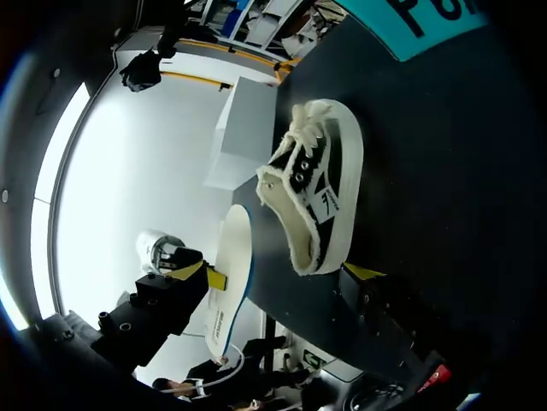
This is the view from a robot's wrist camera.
Question: I'm checking: the shoe at 318,195 further than 0.4 m from the camera? Return a boolean.
Answer: False

Question: Judging by depth only, is the insole at 231,287 nearer to the viewer than point 160,217? Return a boolean.
Answer: True

Question: I'd like the distance from the camera to point 234,354. In meters, please.
Answer: Relative to the camera, point 234,354 sits at a depth of 1.4 m.

